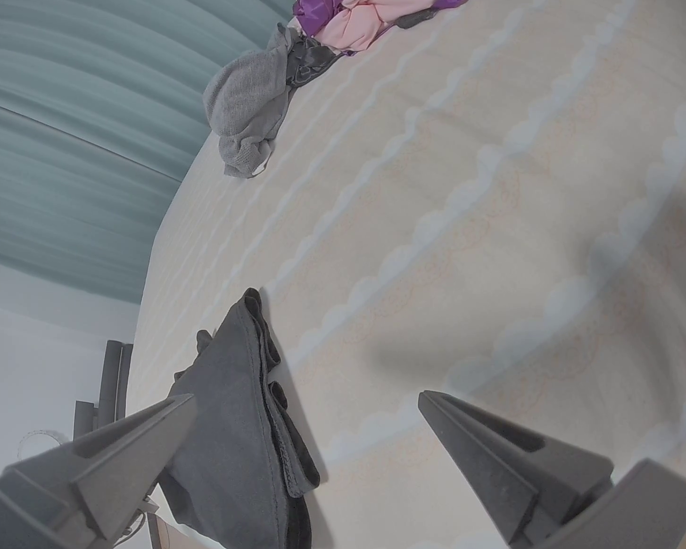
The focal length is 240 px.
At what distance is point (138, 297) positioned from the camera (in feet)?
6.602

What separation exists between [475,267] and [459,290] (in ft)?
0.047

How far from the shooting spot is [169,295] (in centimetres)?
52.4

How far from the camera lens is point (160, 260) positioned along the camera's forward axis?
0.815 metres

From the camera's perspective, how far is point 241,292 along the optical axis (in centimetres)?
26.7

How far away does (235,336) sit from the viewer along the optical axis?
20.9 centimetres

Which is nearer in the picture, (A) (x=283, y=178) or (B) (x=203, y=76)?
(A) (x=283, y=178)

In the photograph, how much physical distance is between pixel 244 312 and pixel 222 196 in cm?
31.8

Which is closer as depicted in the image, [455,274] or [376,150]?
[455,274]

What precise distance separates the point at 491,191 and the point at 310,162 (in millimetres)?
186

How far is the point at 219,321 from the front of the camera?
0.934 ft

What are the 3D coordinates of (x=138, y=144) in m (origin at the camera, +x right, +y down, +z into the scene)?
(-1.222, -0.822, 1.069)

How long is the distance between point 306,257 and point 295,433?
139 millimetres

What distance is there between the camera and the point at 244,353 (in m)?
0.197

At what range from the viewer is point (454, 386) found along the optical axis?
0.109 metres

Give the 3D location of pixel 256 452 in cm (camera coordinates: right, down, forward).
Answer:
(-6.2, 13.7, 15.4)

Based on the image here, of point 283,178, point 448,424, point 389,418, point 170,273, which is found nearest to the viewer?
point 448,424

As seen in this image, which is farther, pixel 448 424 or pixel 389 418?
pixel 389 418

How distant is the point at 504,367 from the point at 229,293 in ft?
0.946

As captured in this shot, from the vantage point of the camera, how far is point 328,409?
14.9 cm

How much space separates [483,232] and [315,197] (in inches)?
5.98

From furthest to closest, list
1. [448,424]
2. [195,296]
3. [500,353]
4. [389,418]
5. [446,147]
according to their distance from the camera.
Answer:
1. [195,296]
2. [446,147]
3. [389,418]
4. [500,353]
5. [448,424]

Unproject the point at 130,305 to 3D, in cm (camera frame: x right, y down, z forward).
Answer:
(-224.9, 33.4, 199.5)
